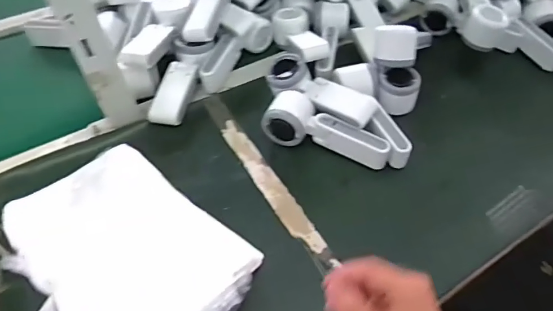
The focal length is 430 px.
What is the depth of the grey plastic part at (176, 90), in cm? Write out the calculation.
Endpoints: (189, 62), (160, 125)
True span ≈ 9.7 cm
Apparent span = √((189 − 160)² + (125 − 62)²) = 69 px
Depth = focal length × true span ÷ apparent span = 430 × 9.7 ÷ 69 = 60.4 cm
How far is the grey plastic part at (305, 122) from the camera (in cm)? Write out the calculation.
Endpoints: (264, 113), (390, 147)
True span ≈ 17.2 cm
Apparent span = √((390 − 264)² + (147 − 113)²) = 131 px
Depth = focal length × true span ÷ apparent span = 430 × 17.2 ÷ 131 = 56.5 cm
